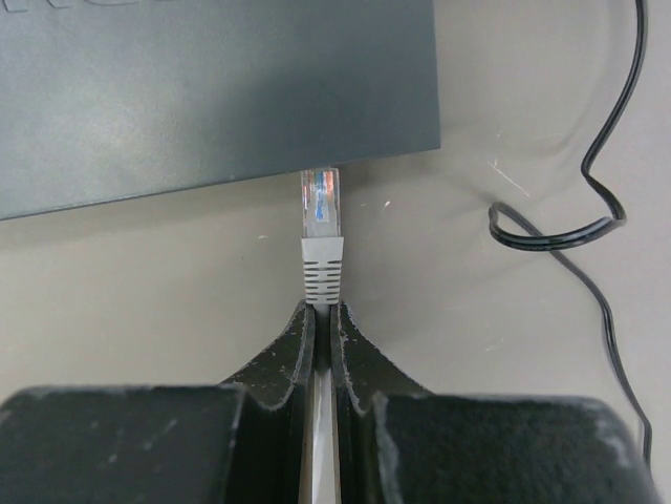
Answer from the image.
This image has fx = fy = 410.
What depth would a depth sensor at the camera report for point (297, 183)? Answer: About 5.5 in
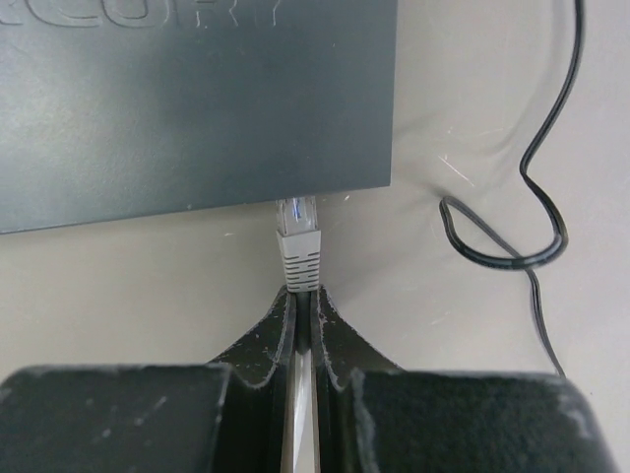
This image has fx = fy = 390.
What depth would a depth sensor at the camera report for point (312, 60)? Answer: About 4.0 in
